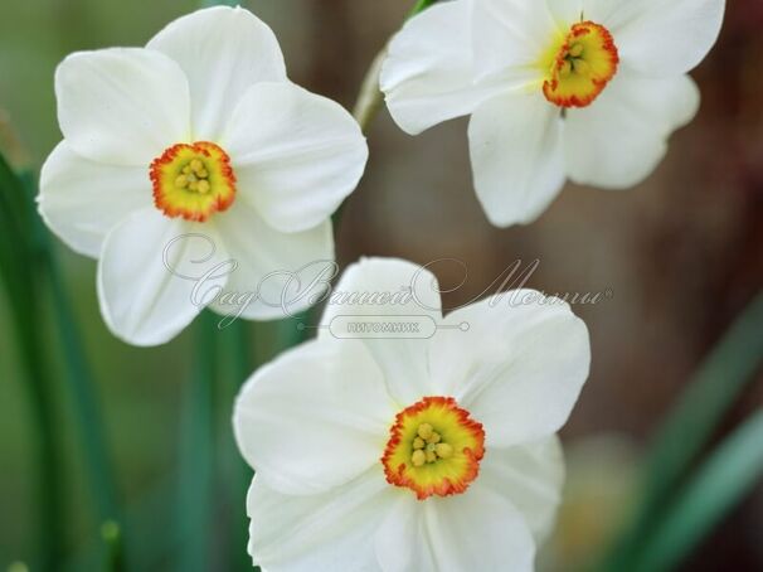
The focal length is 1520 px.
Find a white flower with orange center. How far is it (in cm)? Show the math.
Location: (412, 434)
Opposite edges: (248, 509), (588, 350)
Size in the image = √((588 − 248)² + (509 − 350)²) = 375 px
Real size ≈ 5.6 cm
Distance from the camera = focal length × real size / size in the image = 1520 × 5.6 / 375 = 22.7 cm
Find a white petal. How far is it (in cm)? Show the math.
Location: (314, 417)
Opposite edges: (252, 465), (377, 368)
Size in the image = √((377 − 252)² + (465 − 368)²) = 158 px
Real size ≈ 2.3 cm
Distance from the camera = focal length × real size / size in the image = 1520 × 2.3 / 158 = 22.1 cm
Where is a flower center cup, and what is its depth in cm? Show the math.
Location: (433, 449)
Opposite edges: (390, 484), (469, 416)
Size in the image = √((469 − 390)² + (484 − 416)²) = 104 px
Real size ≈ 1.6 cm
Distance from the camera = focal length × real size / size in the image = 1520 × 1.6 / 104 = 23.4 cm
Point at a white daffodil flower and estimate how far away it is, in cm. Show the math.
Location: (195, 169)
Opposite edges: (100, 300), (283, 63)
Size in the image = √((283 − 100)² + (300 − 63)²) = 299 px
Real size ≈ 4.5 cm
Distance from the camera = focal length × real size / size in the image = 1520 × 4.5 / 299 = 22.9 cm
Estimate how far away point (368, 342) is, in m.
0.23
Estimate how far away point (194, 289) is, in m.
0.23
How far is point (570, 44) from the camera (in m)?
0.24
